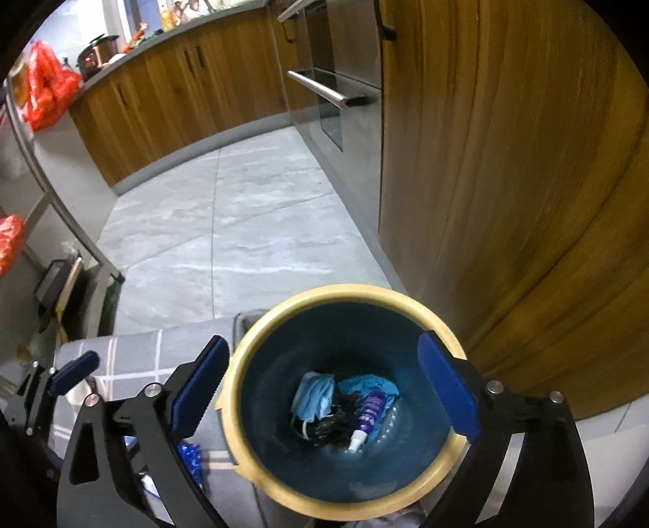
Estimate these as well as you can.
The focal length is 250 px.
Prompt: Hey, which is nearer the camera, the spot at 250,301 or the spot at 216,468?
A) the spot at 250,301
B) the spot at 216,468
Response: B)

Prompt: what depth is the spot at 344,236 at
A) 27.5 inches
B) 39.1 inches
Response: A)

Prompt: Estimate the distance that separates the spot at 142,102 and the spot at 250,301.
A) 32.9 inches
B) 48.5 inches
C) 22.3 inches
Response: B)

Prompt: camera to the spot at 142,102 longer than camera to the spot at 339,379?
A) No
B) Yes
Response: B)

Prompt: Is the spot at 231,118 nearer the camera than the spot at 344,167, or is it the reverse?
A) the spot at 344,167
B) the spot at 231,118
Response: A)

